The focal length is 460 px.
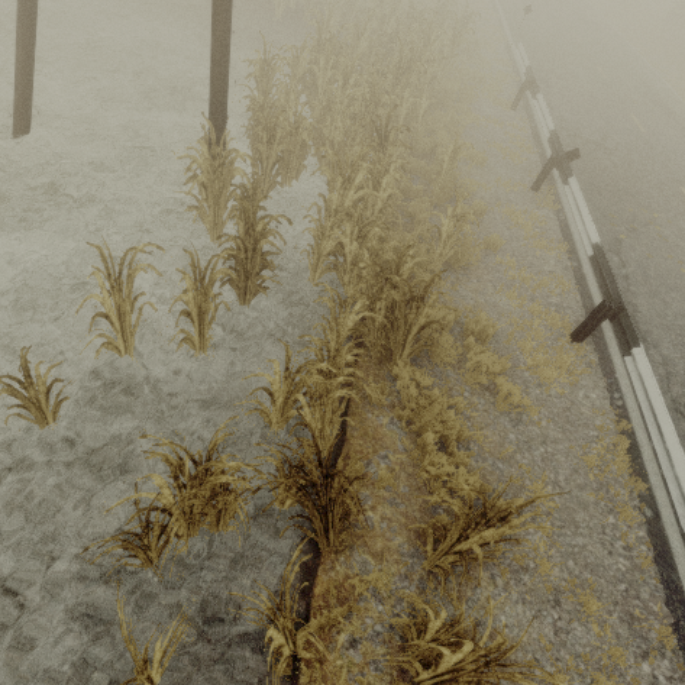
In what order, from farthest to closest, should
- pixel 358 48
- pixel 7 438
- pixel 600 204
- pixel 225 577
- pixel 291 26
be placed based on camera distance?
pixel 291 26
pixel 358 48
pixel 600 204
pixel 7 438
pixel 225 577

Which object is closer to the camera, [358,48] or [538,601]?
[538,601]

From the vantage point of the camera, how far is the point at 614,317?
7.33 meters

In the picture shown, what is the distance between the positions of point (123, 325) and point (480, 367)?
4.65m

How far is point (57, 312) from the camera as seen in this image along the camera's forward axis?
603 centimetres

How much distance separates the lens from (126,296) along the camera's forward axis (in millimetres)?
4666

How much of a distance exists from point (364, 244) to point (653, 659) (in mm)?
5739

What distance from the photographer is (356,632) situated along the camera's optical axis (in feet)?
14.1

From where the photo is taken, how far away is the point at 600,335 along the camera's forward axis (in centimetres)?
801

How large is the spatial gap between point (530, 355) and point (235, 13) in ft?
49.8

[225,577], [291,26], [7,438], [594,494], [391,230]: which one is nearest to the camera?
[225,577]

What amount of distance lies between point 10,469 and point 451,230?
268 inches

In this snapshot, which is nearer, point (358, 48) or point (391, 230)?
point (391, 230)

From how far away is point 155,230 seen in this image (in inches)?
298

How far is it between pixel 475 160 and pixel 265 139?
540 cm

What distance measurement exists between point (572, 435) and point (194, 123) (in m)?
9.60

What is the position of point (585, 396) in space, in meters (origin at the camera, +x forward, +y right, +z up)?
(7.08, 3.55, -0.80)

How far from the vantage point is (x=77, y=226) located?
7.19m

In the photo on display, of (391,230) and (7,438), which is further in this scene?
(391,230)

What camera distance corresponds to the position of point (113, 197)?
25.8 feet

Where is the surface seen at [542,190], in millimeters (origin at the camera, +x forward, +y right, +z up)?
(11394, 4675, 3577)

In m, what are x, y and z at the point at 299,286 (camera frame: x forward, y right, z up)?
(7.54, -0.73, 0.91)

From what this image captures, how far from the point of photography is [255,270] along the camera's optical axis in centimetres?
615
